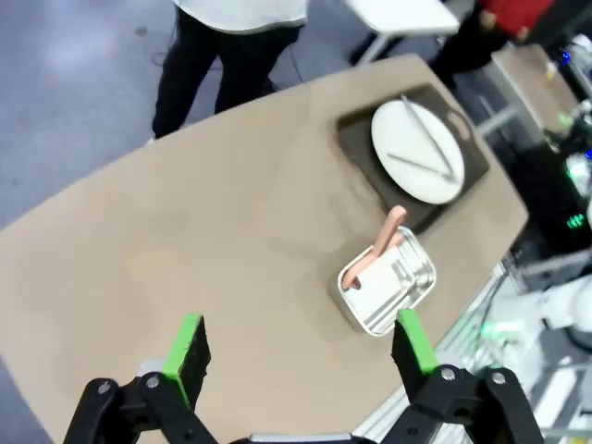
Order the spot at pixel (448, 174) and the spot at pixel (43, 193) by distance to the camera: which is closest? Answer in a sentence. Of the spot at pixel (448, 174) and the spot at pixel (43, 193), the camera is closer to the spot at pixel (448, 174).
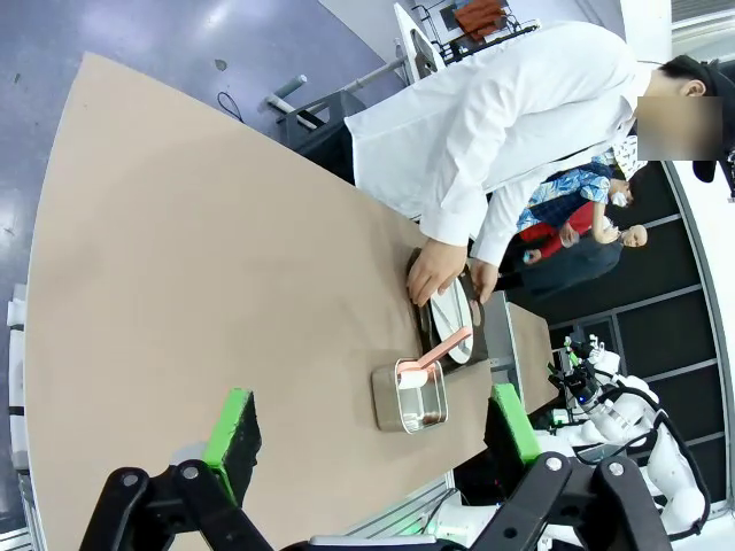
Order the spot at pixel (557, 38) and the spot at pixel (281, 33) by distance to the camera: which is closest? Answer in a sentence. Of the spot at pixel (557, 38) and the spot at pixel (281, 33), the camera is closer to the spot at pixel (557, 38).
